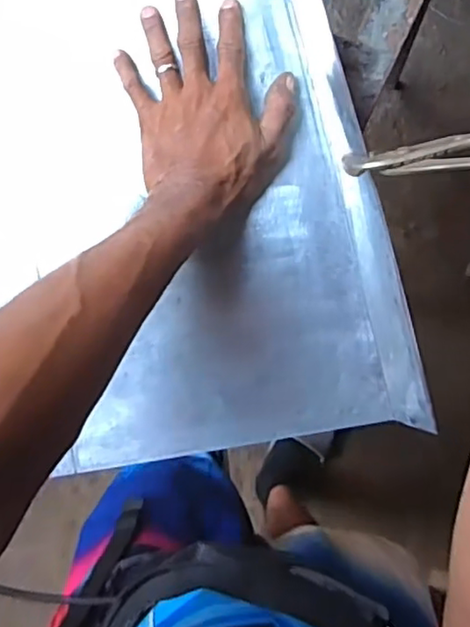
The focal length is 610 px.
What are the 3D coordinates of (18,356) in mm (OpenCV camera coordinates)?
(-104, 18, 297)

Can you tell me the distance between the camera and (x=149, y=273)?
393mm

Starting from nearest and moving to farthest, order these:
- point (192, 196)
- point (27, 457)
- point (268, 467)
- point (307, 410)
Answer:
1. point (27, 457)
2. point (192, 196)
3. point (307, 410)
4. point (268, 467)

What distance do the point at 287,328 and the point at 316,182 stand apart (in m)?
0.120

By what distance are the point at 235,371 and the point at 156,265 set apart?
14.9cm

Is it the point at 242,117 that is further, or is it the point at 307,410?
the point at 307,410

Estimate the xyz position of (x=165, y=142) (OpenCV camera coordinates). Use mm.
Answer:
(-55, -134, 456)

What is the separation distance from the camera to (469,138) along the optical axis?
1.337 feet

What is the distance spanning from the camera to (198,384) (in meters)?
0.519

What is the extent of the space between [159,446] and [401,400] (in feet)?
0.633

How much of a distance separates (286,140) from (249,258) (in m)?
0.101

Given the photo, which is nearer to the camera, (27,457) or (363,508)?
(27,457)

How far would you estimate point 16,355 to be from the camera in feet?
0.976

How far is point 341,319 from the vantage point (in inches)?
19.75

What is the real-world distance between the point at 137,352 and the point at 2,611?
0.715 meters

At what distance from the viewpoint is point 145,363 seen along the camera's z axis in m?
0.515

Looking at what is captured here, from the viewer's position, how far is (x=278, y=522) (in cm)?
120.0

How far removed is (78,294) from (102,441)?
22.0 centimetres

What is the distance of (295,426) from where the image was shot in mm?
515

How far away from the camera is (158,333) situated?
0.513 m

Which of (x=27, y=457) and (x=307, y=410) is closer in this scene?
(x=27, y=457)

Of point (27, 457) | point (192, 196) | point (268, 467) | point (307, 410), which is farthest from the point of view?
point (268, 467)

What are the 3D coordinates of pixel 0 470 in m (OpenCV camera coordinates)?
(-0.103, 0.064, 0.281)
